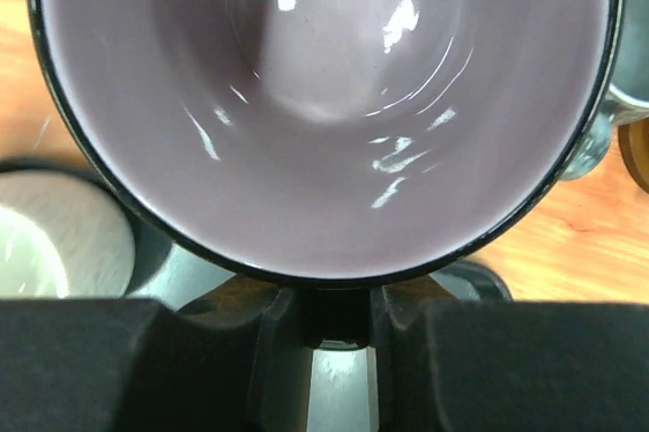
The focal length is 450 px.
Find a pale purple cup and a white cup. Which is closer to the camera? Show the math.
Pale purple cup: at (333, 86), depth ≈ 12.3 cm
White cup: at (62, 233), depth ≈ 20.5 cm
Compare the depths: 12.3 < 20.5
Answer: pale purple cup
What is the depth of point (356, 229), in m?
0.09
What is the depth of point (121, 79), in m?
0.09
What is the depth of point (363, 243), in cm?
9.0
